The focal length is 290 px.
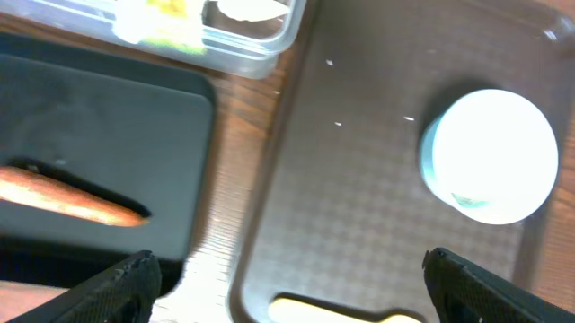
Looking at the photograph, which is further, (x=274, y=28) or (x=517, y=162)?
(x=517, y=162)

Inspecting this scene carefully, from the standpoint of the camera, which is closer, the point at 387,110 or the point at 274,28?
the point at 274,28

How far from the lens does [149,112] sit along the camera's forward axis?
273 millimetres

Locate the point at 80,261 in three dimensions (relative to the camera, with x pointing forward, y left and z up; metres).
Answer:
(0.260, 0.189, -0.090)

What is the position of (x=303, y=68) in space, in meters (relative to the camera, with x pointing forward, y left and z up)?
(0.290, -0.013, 0.093)

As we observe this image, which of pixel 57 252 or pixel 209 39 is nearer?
pixel 209 39

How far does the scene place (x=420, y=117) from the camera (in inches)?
11.93

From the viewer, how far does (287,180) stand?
285mm

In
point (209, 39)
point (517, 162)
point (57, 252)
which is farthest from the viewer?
point (517, 162)

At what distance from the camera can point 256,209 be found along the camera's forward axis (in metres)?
0.28

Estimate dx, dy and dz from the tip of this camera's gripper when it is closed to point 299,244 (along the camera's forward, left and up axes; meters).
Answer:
(0.189, -0.011, -0.047)

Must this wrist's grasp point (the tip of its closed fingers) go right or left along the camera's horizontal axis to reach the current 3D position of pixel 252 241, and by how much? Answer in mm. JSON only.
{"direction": "left", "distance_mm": 34}

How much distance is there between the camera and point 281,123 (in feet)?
0.94

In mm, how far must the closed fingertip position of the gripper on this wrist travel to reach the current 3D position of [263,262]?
196

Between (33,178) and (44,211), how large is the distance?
36mm

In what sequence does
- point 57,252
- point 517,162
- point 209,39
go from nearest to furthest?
point 209,39, point 57,252, point 517,162

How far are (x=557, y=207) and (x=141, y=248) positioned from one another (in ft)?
1.43

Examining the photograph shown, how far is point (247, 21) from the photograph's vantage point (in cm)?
27.5

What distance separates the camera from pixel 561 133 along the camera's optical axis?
0.32 metres

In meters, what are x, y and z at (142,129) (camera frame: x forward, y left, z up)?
(0.271, 0.138, 0.030)

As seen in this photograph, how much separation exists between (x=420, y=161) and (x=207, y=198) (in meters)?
0.22

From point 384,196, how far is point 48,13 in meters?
0.34

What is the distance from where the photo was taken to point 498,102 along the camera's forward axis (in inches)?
11.53

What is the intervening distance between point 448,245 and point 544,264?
0.11 meters

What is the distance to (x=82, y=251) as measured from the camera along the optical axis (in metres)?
0.26

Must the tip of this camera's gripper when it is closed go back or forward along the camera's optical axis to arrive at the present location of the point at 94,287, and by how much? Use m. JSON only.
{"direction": "back", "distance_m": 0.026}

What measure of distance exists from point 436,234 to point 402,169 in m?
0.08
